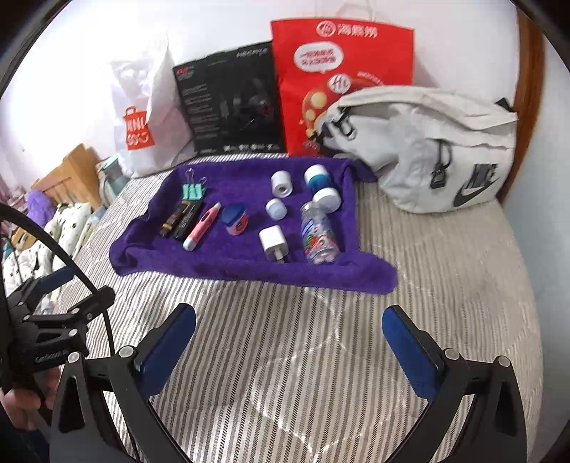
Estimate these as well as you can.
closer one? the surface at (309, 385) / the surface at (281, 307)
surface at (309, 385)
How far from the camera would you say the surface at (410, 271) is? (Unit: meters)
0.240
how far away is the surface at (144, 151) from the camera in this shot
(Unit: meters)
0.379
